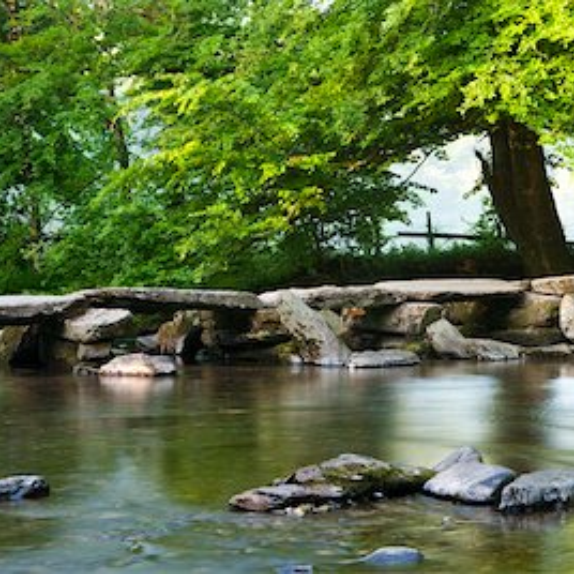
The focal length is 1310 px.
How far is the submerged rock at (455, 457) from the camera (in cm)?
631.2
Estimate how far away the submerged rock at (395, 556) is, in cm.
443.4
